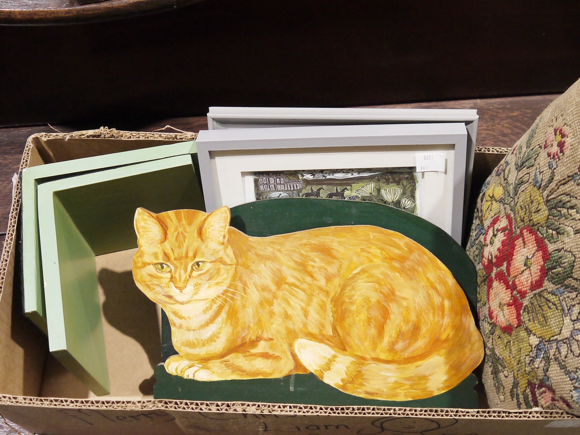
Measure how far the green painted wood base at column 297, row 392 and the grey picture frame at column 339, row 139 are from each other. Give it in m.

Approximately 0.278 m.

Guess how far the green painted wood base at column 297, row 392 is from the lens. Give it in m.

About 0.745 m from the camera.

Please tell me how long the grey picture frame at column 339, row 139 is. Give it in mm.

Best guess, 302 mm.

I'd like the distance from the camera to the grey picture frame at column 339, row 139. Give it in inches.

About 30.4 in from the camera.

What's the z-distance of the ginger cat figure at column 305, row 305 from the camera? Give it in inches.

Close to 30.1 in.

